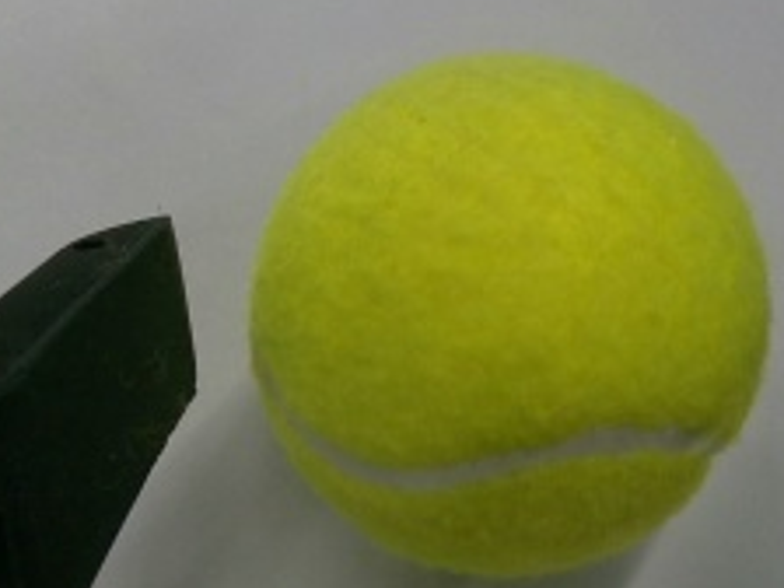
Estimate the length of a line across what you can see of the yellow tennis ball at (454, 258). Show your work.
True size ≈ 5.8 cm
Endpoints: (327, 131), (691, 495)
Apparent size = √((691 − 327)² + (495 − 131)²) = 515 px
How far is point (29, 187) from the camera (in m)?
0.135
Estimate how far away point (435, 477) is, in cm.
7.6
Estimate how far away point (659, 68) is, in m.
0.172
